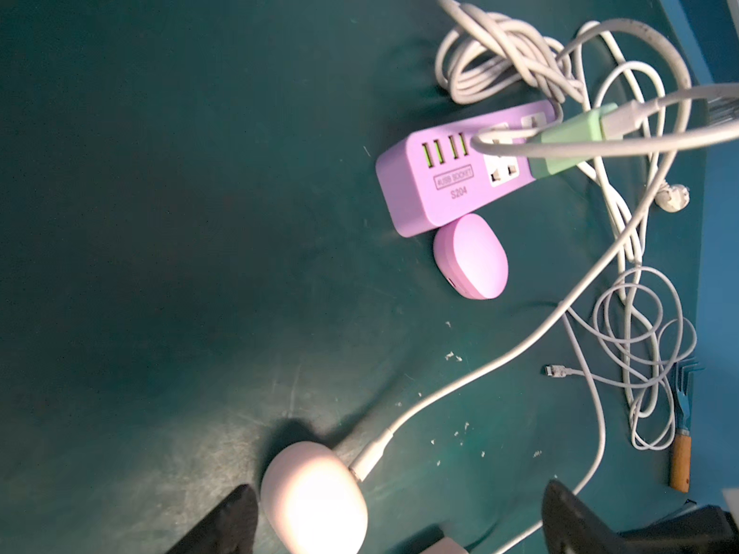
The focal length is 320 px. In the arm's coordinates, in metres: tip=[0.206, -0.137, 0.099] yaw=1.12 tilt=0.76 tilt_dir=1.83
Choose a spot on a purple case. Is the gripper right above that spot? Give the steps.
Purple case: at (471, 256)
Going straight down, the gripper lands at: (299, 411)
Error right in the picture ≈ 0.102 m
Error up in the picture ≈ 0.081 m
Picture right, in the arm's axes = (cos(yaw), sin(yaw)) = (cos(1.12), sin(1.12)) = (0.436, 0.900)
Picture up, in the arm's axes = (-sin(yaw), cos(yaw)) = (-0.900, 0.436)
Move = error right × picture right + error up × picture up = 0.102 × (0.436, 0.900) + 0.081 × (-0.900, 0.436) = (-0.028, 0.127) m
Goal = tip + move = (0.206, -0.137) + (-0.028, 0.127) = (0.178, -0.010) m
Length of the move = √((-0.028)² + 0.127²) = 0.130 m
Lined up (within 0.02 m)? 0.130 ≥ 0.02, so no
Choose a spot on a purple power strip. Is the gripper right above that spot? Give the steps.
Purple power strip: at (436, 188)
Going straight down, the gripper lands at: (299, 411)
Error right in the picture ≈ 0.065 m
Error up in the picture ≈ 0.114 m
Picture right, in the arm's axes = (cos(yaw), sin(yaw)) = (cos(1.12), sin(1.12)) = (0.436, 0.900)
Picture up, in the arm's axes = (-sin(yaw), cos(yaw)) = (-0.900, 0.436)
Move = error right × picture right + error up × picture up = 0.065 × (0.436, 0.900) + 0.114 × (-0.900, 0.436) = (-0.074, 0.108) m
Goal = tip + move = (0.206, -0.137) + (-0.074, 0.108) = (0.132, -0.029) m
Length of the move = √((-0.074)² + 0.108²) = 0.131 m
Lined up (within 0.02 m)? 0.131 ≥ 0.02, so no
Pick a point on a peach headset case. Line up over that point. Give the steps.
Peach headset case: at (313, 507)
Going straight down, the gripper lands at: (299, 411)
Error right in the picture ≈ -0.003 m
Error up in the picture ≈ -0.034 m
Picture right, in the arm's axes = (cos(yaw), sin(yaw)) = (cos(1.12), sin(1.12)) = (0.436, 0.900)
Picture up, in the arm's axes = (-sin(yaw), cos(yaw)) = (-0.900, 0.436)
Move = error right × picture right + error up × picture up = -0.003 × (0.436, 0.900) + (-0.034) × (-0.900, 0.436) = (0.029, -0.018) m
Goal = tip + move = (0.206, -0.137) + (0.029, -0.018) = (0.235, -0.155) m
Length of the move = √(0.029² + (-0.018)²) = 0.034 m
Lined up to begin with (within 0.02 m)? 0.034 ≥ 0.02, so no
